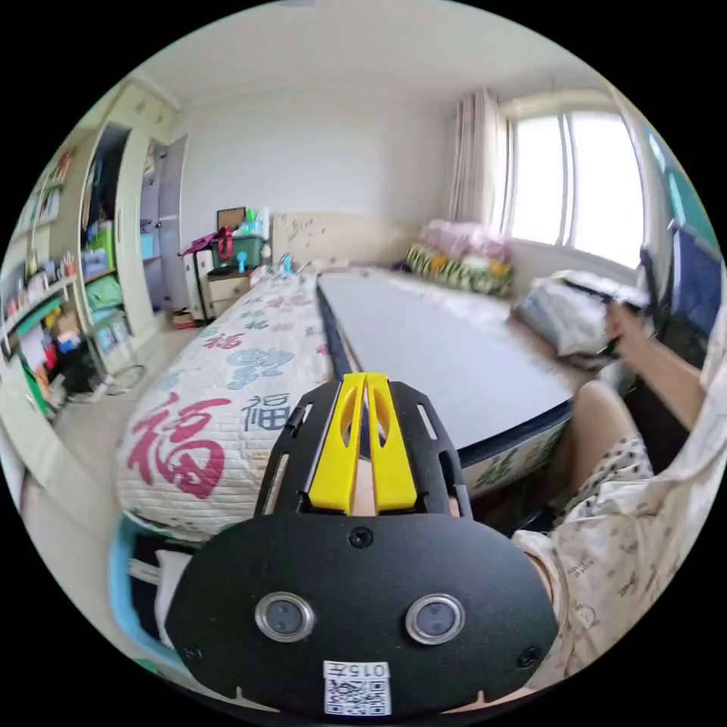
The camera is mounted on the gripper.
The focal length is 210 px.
Tell me the distance between the camera and the spot at column 313, row 191. Report lengths in mm. A rough figure will do.
Estimated at 1889 millimeters.
Estimate how far the spot at column 394, row 486 lies from the spot at column 492, row 374 in the physical scene. Report lengths in mm. A rough figure will do.
Best guess: 543 millimeters.
From where the camera stands, is the spot at column 492, row 374 or the spot at column 242, row 206 closer?
Going with the spot at column 492, row 374.
Quick one: the spot at column 394, row 486 or the spot at column 278, row 367, which is farther out from the camera?
I think the spot at column 278, row 367.
Depth to the spot at column 329, row 408, please. Report lengths in mm. A rough figure will do.
Depth: 95 millimeters.
